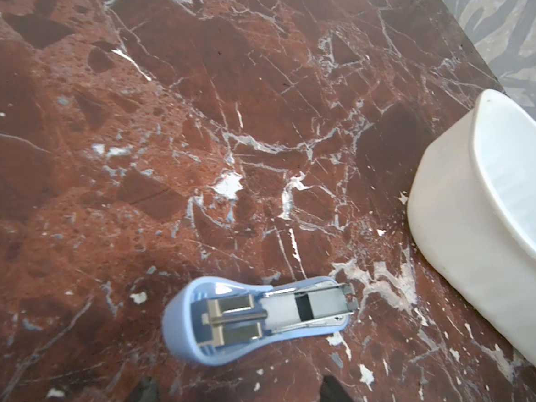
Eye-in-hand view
If a spotlight crossed the photo starting at the right edge, would it light the tray at 490,249 after or before lighting the centre?
(A) after
(B) before
B
Someone sees this photo reflected in a mirror. Which half, left or right, should they look at to find the part of the tray at 490,249?
(A) left
(B) right
A
